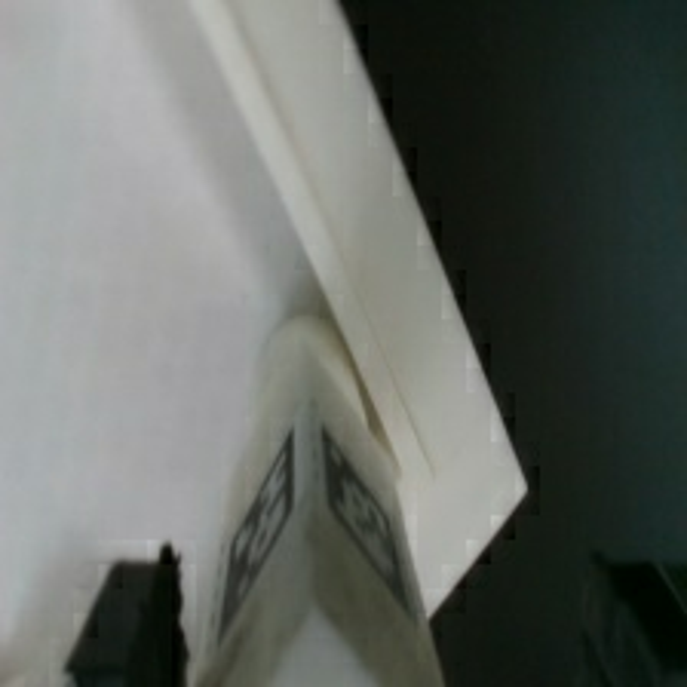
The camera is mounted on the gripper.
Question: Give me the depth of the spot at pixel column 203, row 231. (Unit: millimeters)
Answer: 145 millimeters

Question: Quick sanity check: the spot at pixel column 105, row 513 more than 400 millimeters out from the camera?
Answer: No

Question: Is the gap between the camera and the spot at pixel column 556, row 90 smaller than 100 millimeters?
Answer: No

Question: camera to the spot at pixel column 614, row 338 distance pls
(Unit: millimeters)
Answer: 172 millimeters

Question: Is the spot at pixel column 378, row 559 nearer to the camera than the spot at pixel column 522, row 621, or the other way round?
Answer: The spot at pixel column 378, row 559

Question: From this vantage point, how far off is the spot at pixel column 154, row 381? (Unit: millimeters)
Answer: 150 millimeters

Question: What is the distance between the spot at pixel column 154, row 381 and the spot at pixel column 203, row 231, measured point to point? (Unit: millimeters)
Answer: 31 millimeters

